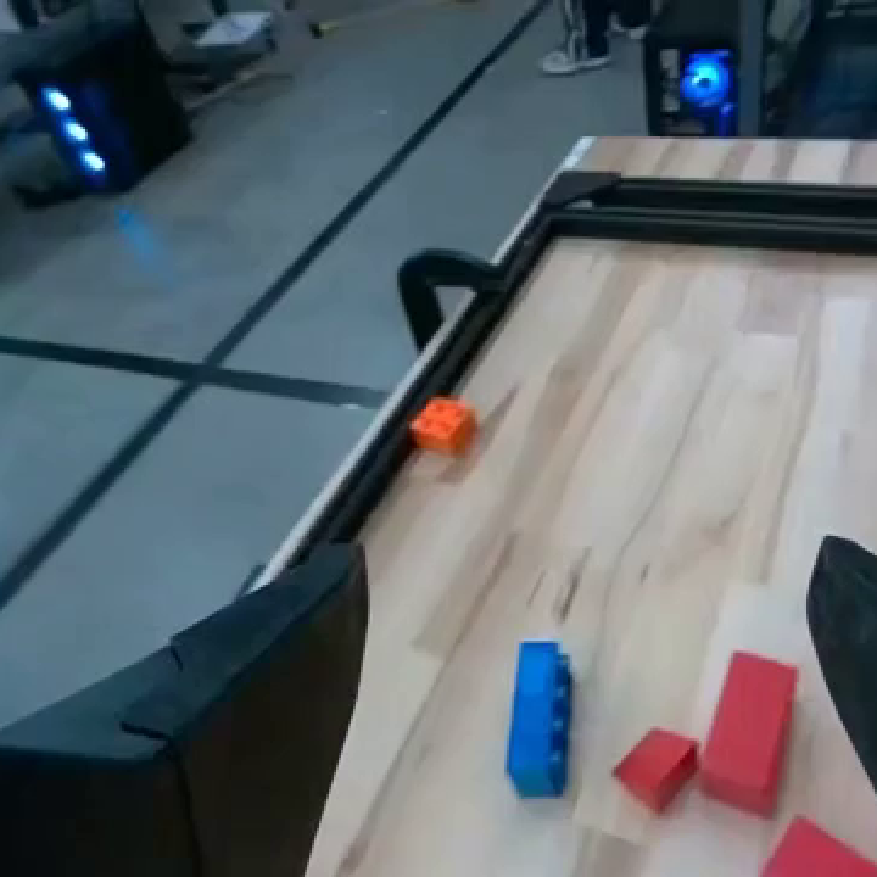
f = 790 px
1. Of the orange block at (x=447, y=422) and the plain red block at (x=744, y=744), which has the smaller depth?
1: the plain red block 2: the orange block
1
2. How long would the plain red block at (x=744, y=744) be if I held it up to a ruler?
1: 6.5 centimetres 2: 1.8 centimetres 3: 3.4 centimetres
1
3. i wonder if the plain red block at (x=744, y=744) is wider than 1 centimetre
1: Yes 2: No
1
